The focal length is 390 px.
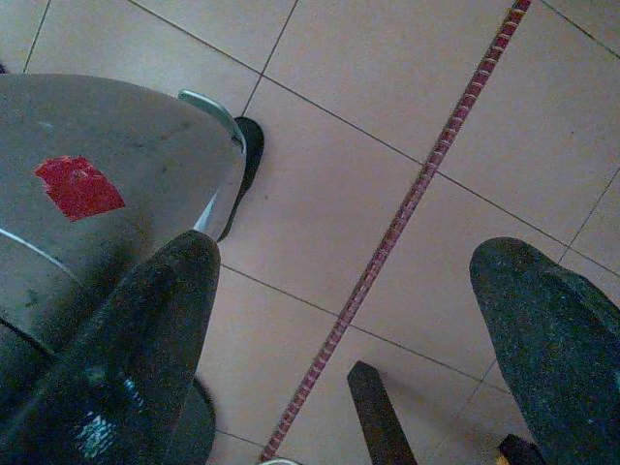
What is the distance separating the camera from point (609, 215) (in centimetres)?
68.2

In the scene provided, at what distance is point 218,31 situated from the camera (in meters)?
0.555

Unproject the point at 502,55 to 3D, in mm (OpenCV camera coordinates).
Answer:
(293, -258, 589)

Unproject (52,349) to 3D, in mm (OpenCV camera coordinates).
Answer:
(-50, 24, 77)

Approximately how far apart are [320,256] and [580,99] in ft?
1.588

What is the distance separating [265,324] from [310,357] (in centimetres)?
10.4

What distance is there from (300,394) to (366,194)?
38.6 cm

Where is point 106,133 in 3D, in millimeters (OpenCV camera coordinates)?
(-62, -28, 119)

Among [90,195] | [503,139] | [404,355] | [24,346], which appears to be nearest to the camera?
[24,346]

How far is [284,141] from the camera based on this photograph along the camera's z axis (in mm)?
606

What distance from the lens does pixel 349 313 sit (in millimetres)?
689

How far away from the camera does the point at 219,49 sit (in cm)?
56.4

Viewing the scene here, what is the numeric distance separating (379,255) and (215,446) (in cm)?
47.1

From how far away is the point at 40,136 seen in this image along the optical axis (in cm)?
10.7

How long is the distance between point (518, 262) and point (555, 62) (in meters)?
0.663

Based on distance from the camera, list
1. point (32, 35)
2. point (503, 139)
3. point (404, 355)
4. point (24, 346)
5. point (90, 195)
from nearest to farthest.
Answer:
point (24, 346), point (90, 195), point (32, 35), point (503, 139), point (404, 355)

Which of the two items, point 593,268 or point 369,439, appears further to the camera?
point 593,268

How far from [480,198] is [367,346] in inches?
12.74

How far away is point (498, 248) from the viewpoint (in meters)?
0.091

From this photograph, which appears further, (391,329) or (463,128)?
(391,329)

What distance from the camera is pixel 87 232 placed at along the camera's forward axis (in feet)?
0.302

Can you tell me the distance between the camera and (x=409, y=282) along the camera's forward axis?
680mm

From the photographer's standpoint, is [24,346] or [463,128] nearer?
[24,346]
